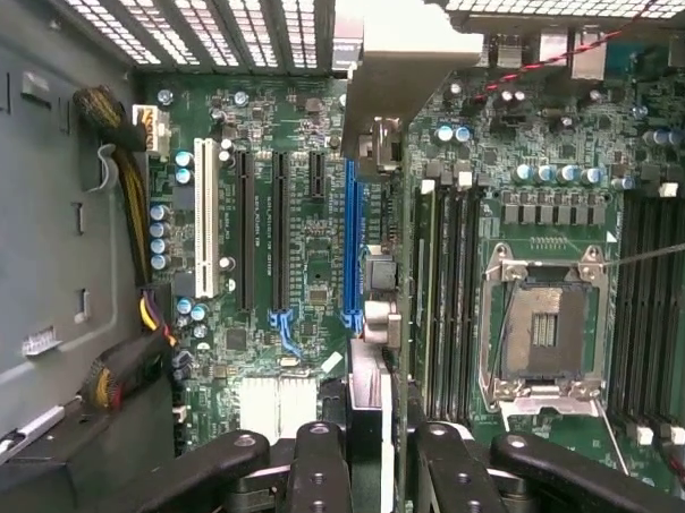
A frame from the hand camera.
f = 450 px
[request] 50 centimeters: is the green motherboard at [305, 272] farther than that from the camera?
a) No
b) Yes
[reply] a
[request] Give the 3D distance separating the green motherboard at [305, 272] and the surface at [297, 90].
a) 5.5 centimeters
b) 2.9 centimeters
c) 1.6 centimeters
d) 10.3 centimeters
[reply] d
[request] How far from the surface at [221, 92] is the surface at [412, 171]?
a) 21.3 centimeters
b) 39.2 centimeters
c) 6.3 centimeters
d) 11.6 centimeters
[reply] d
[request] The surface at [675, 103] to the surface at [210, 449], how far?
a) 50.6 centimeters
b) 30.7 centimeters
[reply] b
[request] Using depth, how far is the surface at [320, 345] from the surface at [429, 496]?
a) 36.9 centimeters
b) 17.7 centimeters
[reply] b
